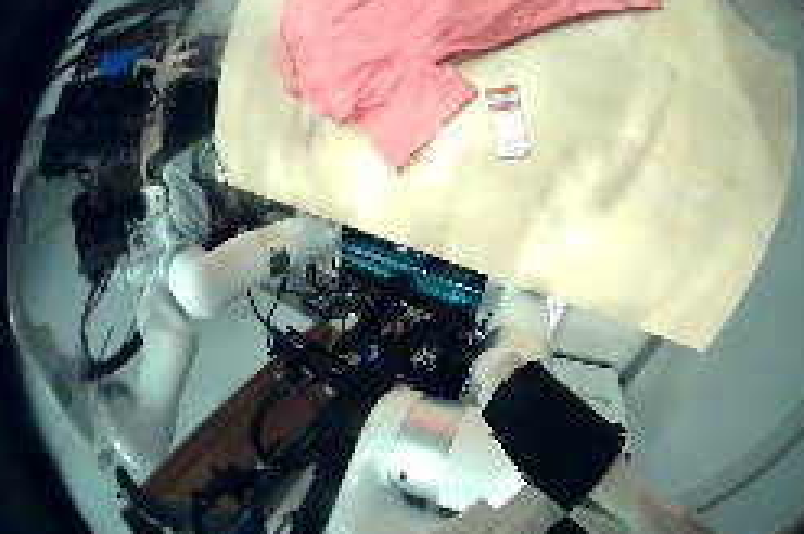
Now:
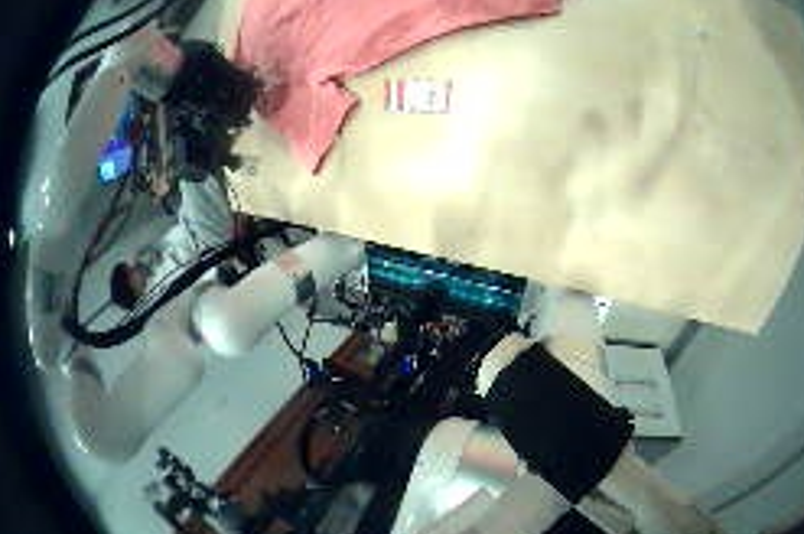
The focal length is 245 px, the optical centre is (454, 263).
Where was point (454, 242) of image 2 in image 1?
[426, 235]
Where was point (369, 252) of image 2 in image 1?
[344, 237]
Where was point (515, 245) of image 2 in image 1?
[481, 245]
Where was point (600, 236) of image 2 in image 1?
[559, 245]
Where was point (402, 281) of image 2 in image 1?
[372, 269]
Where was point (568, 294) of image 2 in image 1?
[523, 295]
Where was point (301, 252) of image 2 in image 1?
[278, 230]
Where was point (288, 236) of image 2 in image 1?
[266, 214]
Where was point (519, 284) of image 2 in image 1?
[480, 282]
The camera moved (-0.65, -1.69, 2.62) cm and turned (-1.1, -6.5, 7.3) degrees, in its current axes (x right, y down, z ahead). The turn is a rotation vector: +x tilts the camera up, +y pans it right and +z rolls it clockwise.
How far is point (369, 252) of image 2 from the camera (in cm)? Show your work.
Match in image 1: (344, 237)
Lens distortion: small
Without the rotation = (344, 237) rotated by (1.1, 6.5, -7.3) degrees = (373, 245)
Parallax in y = 245 − 252 = -7 px, too small to triangulate
Estimated depth ≈ 48.3 cm
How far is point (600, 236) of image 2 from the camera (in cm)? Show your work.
Match in image 1: (559, 245)
Lens distortion: too large to triangulate
Estimated depth ≈ 26.8 cm
